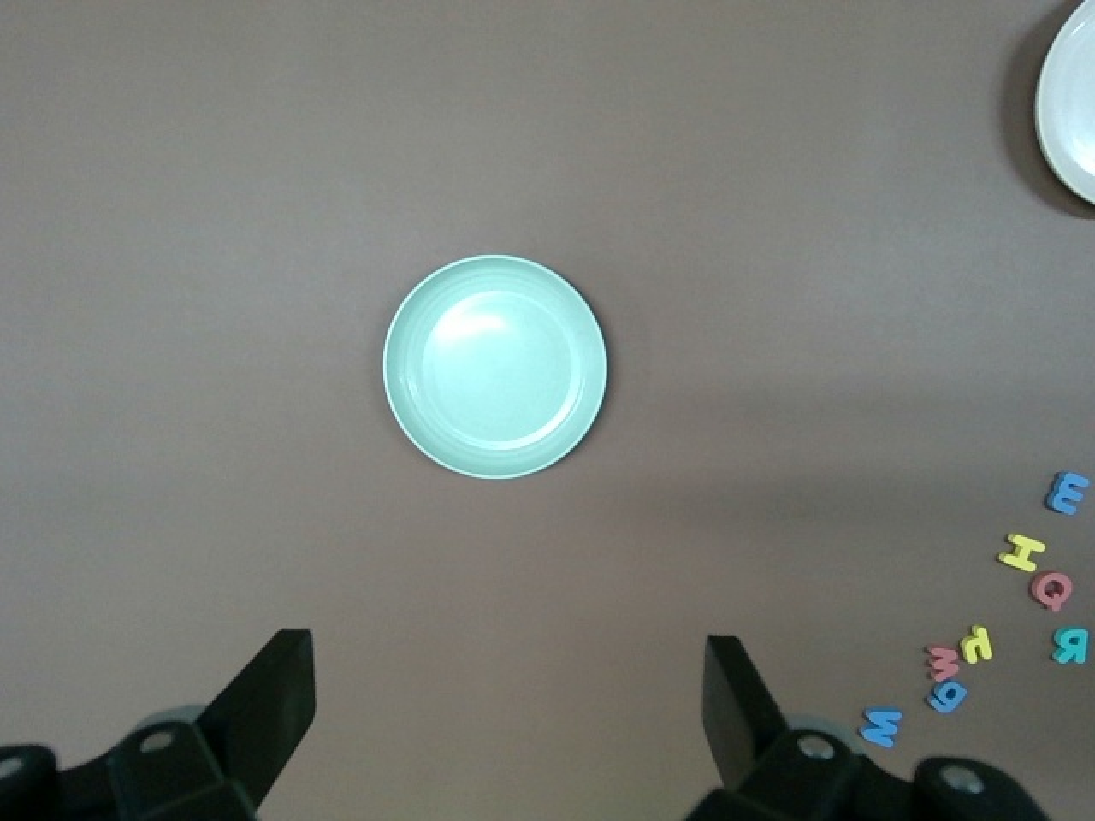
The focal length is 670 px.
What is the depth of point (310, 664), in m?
0.149
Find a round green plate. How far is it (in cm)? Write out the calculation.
Position in the image: (493, 366)
Edges: (382, 367), (608, 367)
Size in the image = 608 - 382 = 226 px
Real size ~ 20.1 cm
Depth = focal length * real size / size in the image = 670 * 20.1 / 226 = 59.6 cm
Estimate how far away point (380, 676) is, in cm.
66.1
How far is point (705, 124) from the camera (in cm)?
58.1
